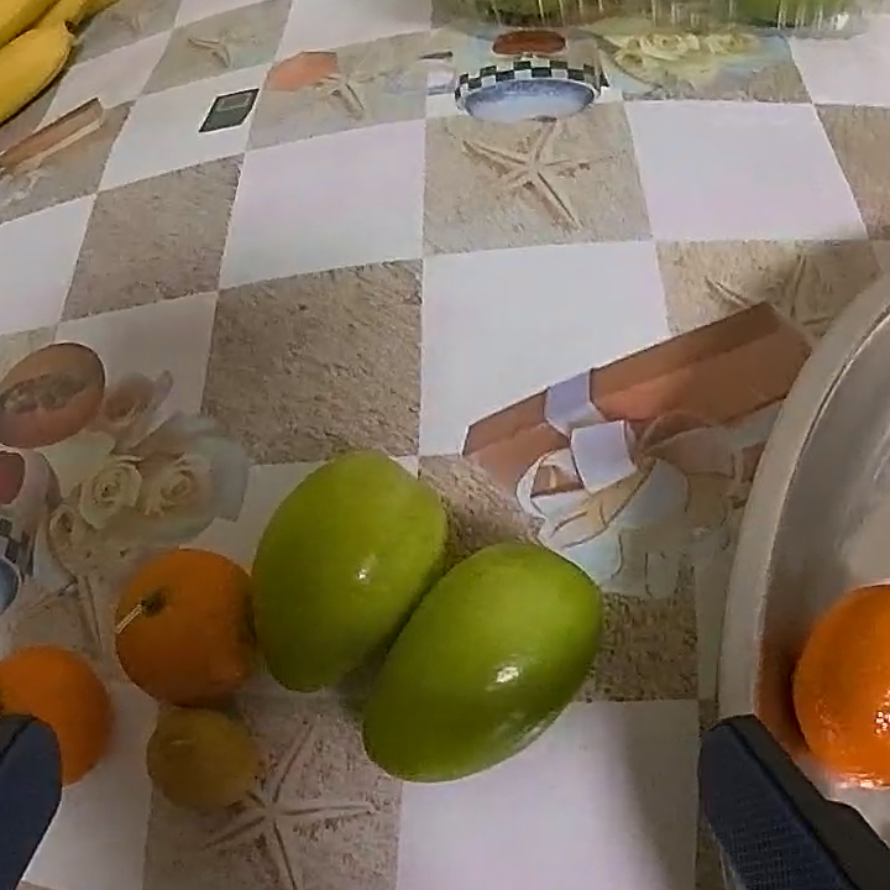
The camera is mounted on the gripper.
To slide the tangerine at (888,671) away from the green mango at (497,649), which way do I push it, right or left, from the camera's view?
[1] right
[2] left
[1]
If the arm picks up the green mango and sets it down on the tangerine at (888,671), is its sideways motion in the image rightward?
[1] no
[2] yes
[2]
